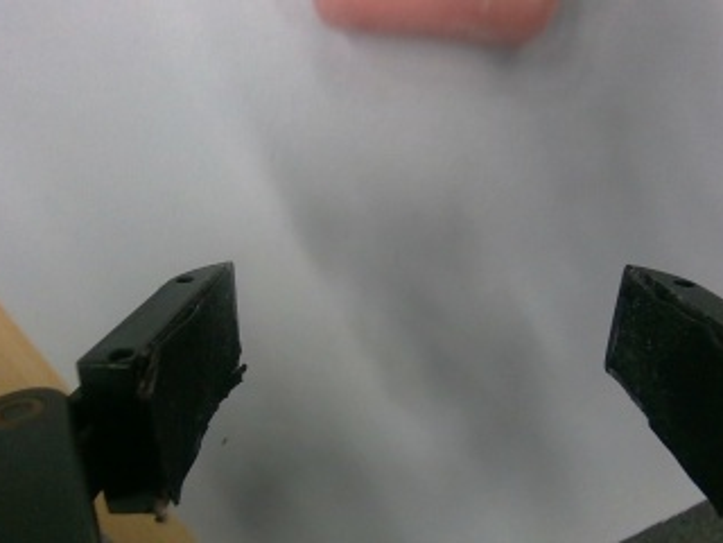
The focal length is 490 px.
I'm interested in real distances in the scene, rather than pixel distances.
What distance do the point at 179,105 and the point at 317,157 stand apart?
0.133ft

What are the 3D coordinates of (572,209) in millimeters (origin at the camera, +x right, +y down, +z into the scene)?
(62, -18, 141)

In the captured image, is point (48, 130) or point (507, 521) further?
point (507, 521)

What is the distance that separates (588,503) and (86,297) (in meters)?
0.18

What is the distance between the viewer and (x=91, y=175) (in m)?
0.14

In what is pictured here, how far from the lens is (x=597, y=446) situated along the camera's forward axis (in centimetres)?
16.3

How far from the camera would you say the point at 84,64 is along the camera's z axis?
0.14 meters

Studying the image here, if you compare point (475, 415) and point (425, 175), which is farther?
point (475, 415)

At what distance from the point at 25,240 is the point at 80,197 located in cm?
2.3

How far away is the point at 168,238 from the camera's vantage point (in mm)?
149

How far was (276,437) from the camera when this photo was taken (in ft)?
0.55

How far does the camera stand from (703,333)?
6.9cm

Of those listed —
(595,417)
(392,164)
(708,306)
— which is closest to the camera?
(708,306)

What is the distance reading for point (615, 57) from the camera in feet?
0.42

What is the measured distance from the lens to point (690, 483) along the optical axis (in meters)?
0.17

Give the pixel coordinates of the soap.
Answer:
[439, 14]

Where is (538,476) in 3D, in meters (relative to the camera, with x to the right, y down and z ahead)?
(0.061, 0.071, 0.168)

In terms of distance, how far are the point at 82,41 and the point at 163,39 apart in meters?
0.02
